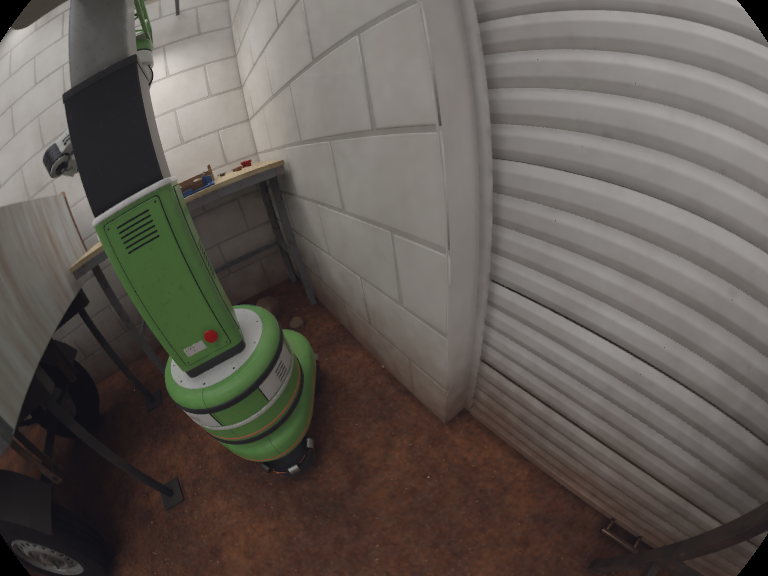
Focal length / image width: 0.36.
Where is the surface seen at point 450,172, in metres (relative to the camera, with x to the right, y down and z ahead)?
(0.111, -0.193, 0.422)

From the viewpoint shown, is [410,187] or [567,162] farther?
[410,187]

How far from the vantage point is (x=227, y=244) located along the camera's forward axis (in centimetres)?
154.3

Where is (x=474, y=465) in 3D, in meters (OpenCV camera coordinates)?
(0.293, 0.575, 0.728)

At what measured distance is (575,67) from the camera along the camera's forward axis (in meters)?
0.239

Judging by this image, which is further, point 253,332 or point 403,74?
point 253,332

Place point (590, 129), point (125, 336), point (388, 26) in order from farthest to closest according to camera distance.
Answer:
point (125, 336), point (388, 26), point (590, 129)

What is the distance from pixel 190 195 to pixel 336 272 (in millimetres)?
679

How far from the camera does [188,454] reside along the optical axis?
32.25 inches

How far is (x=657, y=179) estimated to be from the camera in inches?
8.86

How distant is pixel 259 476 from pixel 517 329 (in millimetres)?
981

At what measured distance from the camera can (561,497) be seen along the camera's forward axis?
55.0 centimetres

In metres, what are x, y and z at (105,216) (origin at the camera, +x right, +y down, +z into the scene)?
(-0.514, -0.132, 0.307)

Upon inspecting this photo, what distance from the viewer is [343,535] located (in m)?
0.587

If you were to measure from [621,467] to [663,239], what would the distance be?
562 mm

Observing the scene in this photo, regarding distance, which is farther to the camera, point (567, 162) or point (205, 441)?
point (205, 441)

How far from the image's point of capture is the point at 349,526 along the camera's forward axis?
612 millimetres

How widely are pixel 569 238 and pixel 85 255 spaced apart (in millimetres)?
1569

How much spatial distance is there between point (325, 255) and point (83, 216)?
1550mm

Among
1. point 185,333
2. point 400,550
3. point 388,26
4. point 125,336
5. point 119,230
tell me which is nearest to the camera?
point 388,26

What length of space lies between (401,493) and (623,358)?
72.4 centimetres

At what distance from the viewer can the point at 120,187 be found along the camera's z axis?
0.317 m

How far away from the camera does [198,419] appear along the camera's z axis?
20.71 inches
